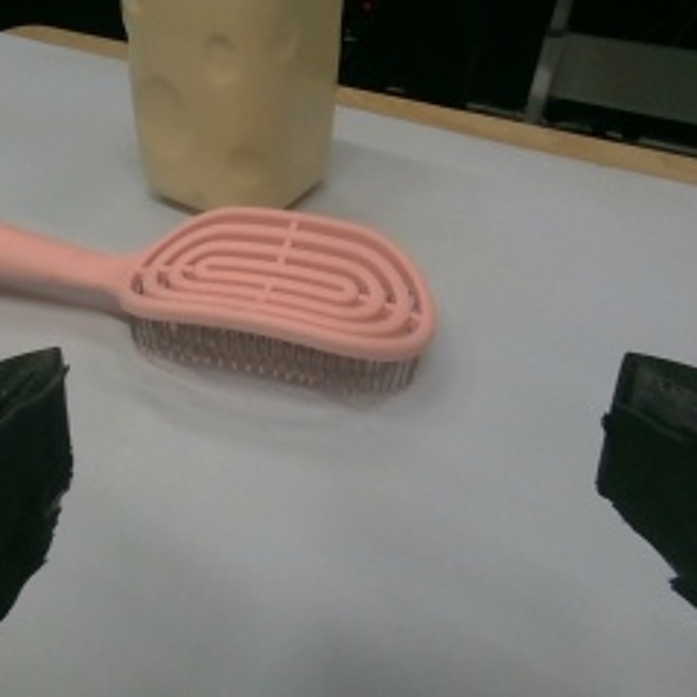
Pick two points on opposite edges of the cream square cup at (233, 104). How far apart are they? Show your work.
Actual span ~ 9.7 cm
Edges: (135, 104), (333, 104)
Apparent span = 333 - 135 = 198 px
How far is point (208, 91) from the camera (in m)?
0.274
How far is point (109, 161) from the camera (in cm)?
37.8
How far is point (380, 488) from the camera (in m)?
0.202
